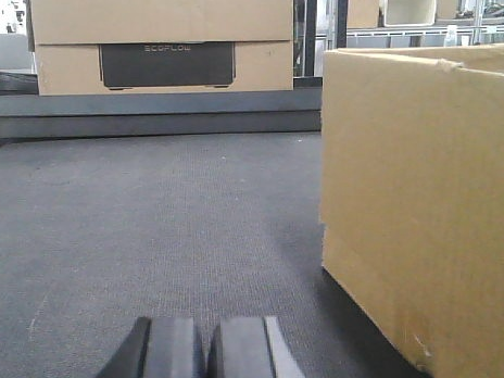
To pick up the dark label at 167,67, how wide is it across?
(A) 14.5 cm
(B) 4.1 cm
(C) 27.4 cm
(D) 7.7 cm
D
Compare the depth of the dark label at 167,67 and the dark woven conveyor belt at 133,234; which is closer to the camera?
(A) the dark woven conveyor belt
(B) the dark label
A
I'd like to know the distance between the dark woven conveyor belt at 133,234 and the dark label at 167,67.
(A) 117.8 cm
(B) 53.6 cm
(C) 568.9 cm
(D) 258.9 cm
B
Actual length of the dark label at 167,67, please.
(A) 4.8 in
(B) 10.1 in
B
